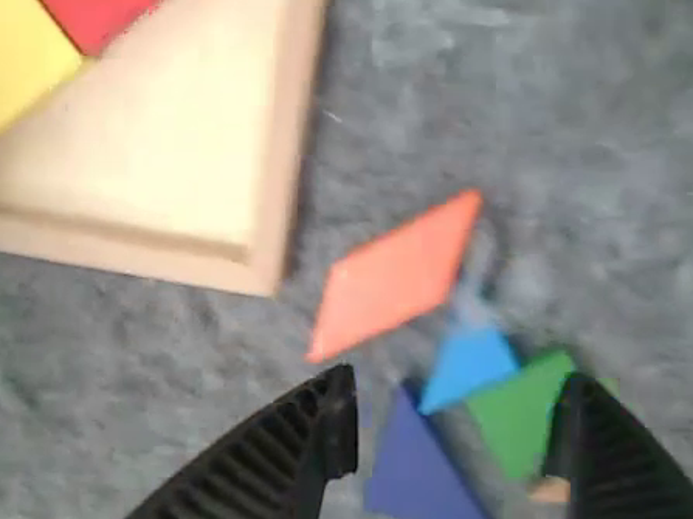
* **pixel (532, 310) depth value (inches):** 8
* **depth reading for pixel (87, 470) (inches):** 10
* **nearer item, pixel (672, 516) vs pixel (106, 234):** pixel (672, 516)
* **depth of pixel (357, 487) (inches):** 9
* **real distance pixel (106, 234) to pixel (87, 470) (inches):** 3
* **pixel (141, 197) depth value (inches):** 9
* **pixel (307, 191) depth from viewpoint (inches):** 8
